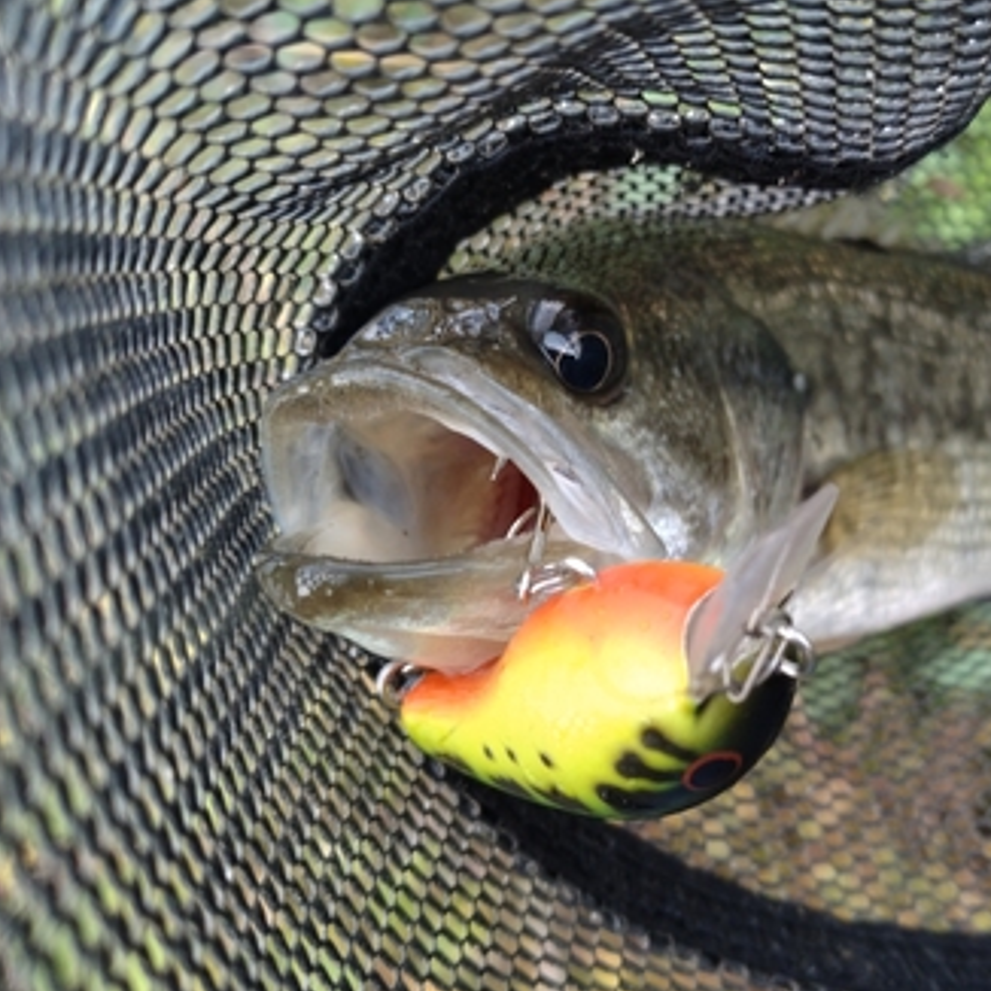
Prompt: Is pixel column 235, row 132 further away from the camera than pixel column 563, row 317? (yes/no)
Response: no

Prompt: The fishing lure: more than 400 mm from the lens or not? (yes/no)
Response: no

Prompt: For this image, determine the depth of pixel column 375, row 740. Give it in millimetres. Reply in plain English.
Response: Roughly 300 mm from the viewpoint.

